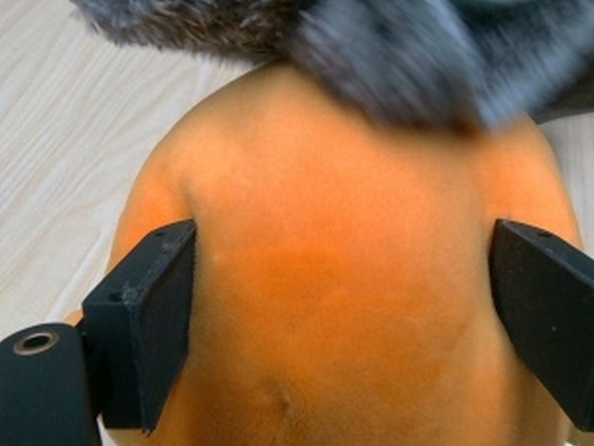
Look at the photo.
**From where this photo was taken, how far away is the spot at (x=306, y=214)? (in centimetres)**
8 cm, roughly.

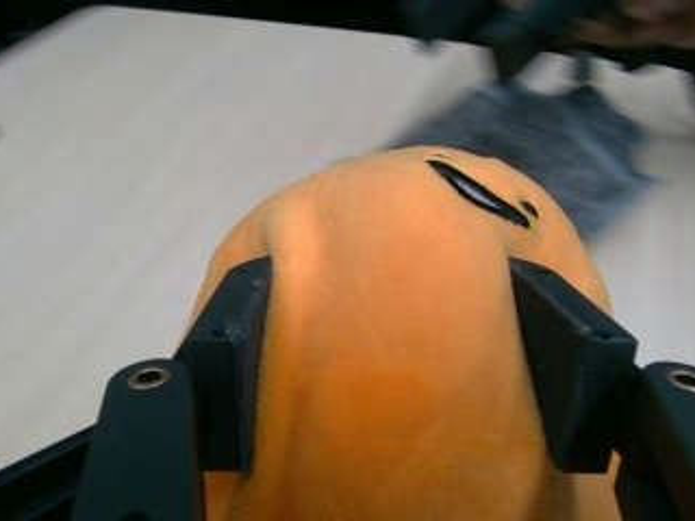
**From where this photo was taken, how far away is the spot at (x=389, y=439)? (in centimetres)**
8 cm, roughly.

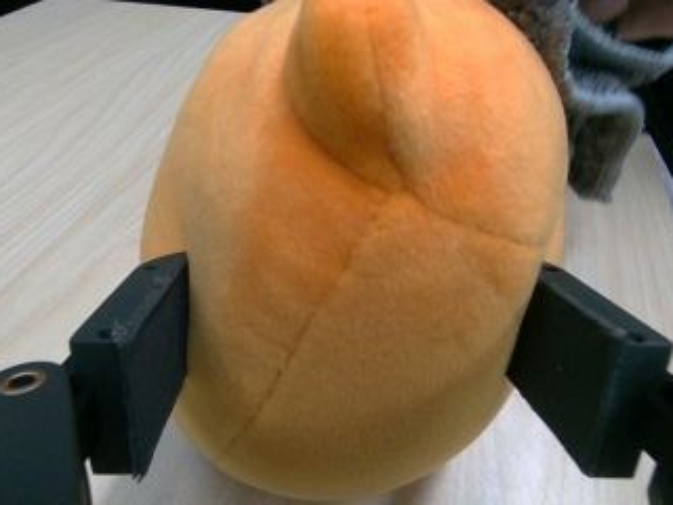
**From where this photo was taken, how far away is the spot at (x=55, y=352)? (in centimetres)**
17 cm, roughly.

